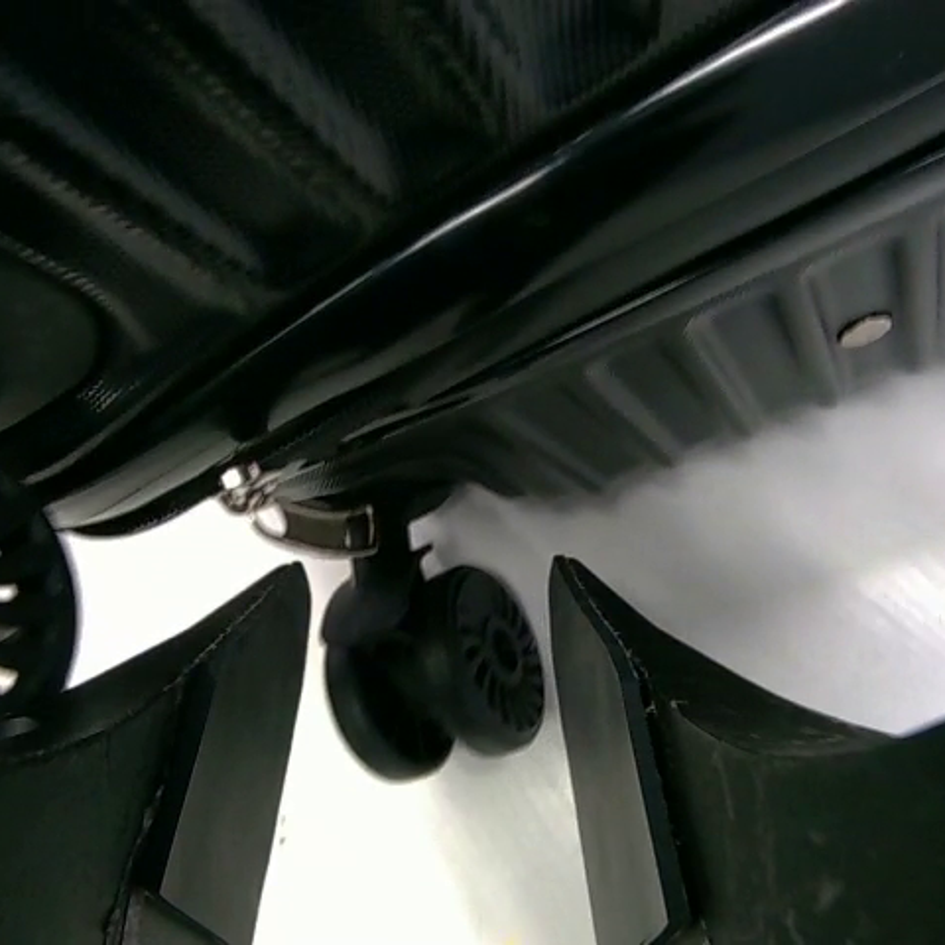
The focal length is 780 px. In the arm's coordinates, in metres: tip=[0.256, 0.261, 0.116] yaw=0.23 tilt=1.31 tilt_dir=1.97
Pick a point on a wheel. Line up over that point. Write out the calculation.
Wheel: pixel (493, 699)
Going straight down, the gripper lands at: (595, 645)
Offset right in the picture ≈ -0.021 m
Offset up in the picture ≈ -0.016 m
Picture right, in the arm's axes = (cos(yaw), sin(yaw)) = (cos(0.23), sin(0.23)) = (0.974, 0.228)
Picture up, in the arm's axes = (-sin(yaw), cos(yaw)) = (-0.228, 0.974)
Move = offset right · picture right + offset up · picture up = -0.021 · (0.974, 0.228) + (-0.016) · (-0.228, 0.974) = (-0.017, -0.020) m
Target = tip + move = (0.256, 0.261) + (-0.017, -0.020) = (0.239, 0.241) m
Distance to move = √((-0.017)² + (-0.020)²) = 0.026 m
Lined up already (within 0.02 m)? 0.026 ≥ 0.02, so no
